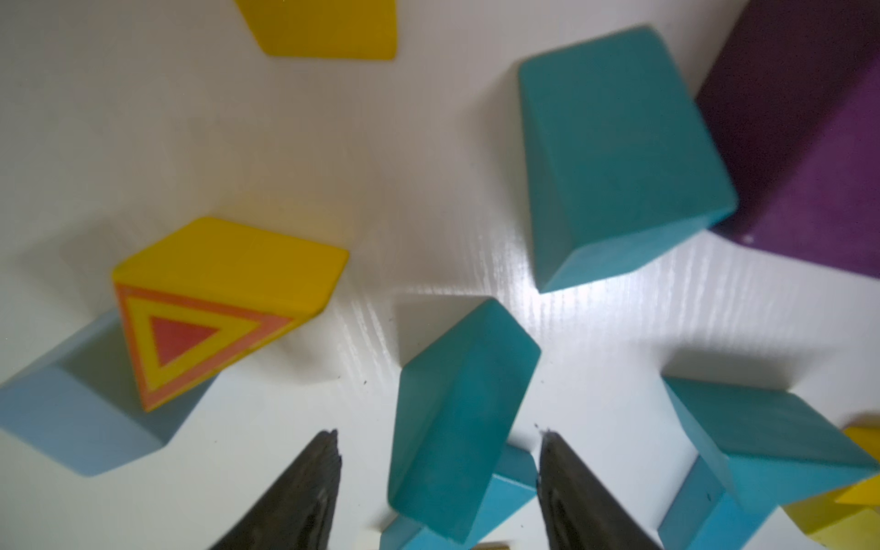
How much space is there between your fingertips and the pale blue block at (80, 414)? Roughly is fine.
87 millimetres
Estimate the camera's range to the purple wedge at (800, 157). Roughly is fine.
51 millimetres
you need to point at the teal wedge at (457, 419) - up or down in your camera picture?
up
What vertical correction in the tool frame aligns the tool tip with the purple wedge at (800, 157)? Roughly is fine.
up by 81 millimetres
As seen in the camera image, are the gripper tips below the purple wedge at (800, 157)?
yes
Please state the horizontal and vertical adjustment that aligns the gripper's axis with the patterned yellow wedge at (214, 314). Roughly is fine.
left by 44 millimetres, up by 54 millimetres
